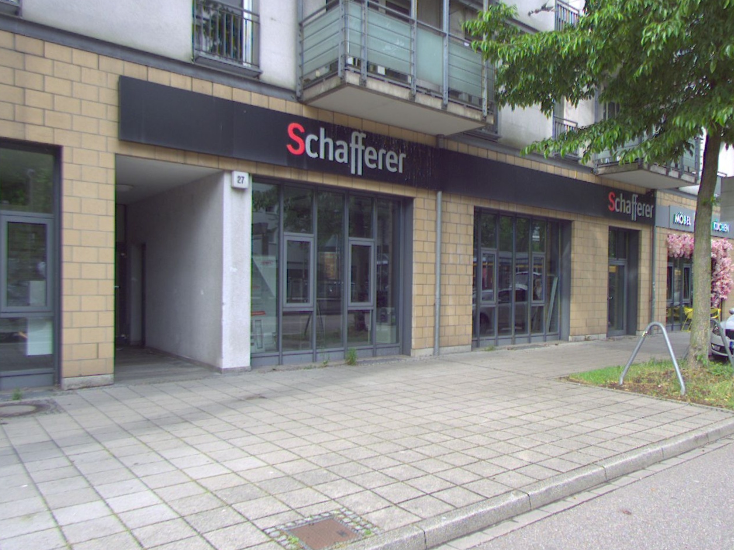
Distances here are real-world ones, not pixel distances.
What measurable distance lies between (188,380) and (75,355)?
4.67ft

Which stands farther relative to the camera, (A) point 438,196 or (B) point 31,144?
(A) point 438,196

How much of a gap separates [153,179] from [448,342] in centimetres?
612

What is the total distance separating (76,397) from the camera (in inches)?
278

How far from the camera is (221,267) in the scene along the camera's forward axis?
353 inches

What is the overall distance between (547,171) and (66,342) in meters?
10.2

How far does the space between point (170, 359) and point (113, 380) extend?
2.18 metres

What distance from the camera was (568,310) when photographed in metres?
14.4

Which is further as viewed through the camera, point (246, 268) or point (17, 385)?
point (246, 268)

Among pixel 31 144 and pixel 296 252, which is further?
pixel 296 252

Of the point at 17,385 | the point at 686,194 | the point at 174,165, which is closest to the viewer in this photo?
the point at 17,385

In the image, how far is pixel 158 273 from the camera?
11.4 m

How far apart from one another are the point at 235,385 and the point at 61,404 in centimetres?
205

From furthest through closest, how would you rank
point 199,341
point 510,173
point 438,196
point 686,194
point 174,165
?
point 686,194, point 510,173, point 438,196, point 199,341, point 174,165

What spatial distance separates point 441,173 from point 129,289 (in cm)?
710

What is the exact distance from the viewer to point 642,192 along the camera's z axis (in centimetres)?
1584

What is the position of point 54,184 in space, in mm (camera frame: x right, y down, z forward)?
(-4030, -1119, 7879)

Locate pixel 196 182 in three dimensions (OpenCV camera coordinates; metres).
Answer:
(-2.78, -1.45, 9.83)

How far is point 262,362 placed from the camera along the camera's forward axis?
9.63 meters

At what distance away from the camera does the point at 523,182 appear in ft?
41.6

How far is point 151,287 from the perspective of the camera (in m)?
11.7

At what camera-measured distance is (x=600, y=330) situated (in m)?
14.9

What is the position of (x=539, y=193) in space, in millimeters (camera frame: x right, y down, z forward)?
(3970, -1805, 13122)
